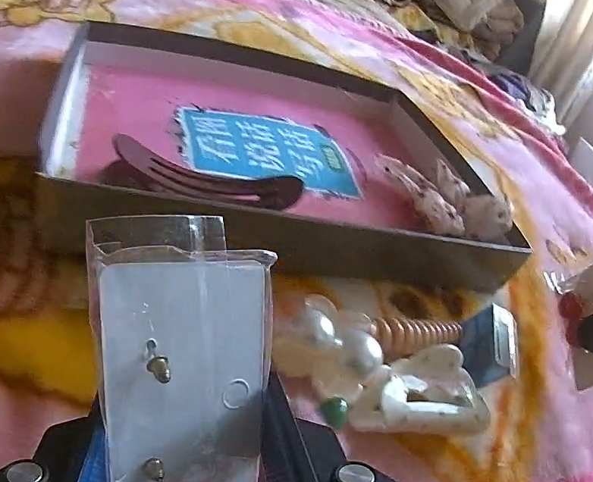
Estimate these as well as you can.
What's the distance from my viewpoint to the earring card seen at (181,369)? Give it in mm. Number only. 87
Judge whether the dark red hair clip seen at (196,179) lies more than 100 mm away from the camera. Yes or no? yes
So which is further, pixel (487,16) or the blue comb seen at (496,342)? pixel (487,16)
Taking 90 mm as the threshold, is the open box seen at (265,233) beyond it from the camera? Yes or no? yes
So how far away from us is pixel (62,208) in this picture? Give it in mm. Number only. 173
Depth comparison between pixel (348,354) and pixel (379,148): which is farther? pixel (379,148)
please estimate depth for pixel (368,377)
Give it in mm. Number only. 188
